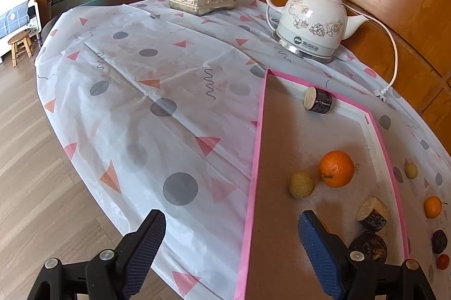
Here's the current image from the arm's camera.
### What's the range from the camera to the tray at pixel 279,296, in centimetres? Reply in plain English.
In this image, the depth of the tray at pixel 279,296 is roughly 13.9 cm.

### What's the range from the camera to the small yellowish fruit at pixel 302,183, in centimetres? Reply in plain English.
In this image, the depth of the small yellowish fruit at pixel 302,183 is roughly 18.1 cm.

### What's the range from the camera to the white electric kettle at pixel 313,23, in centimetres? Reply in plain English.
In this image, the depth of the white electric kettle at pixel 313,23 is roughly 33.5 cm.

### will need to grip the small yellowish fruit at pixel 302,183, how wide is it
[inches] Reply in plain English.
The small yellowish fruit at pixel 302,183 is roughly 1.0 in across.

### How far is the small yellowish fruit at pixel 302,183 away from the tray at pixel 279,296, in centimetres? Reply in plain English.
In the real scene, the small yellowish fruit at pixel 302,183 and the tray at pixel 279,296 are separated by 10.1 cm, point to point.

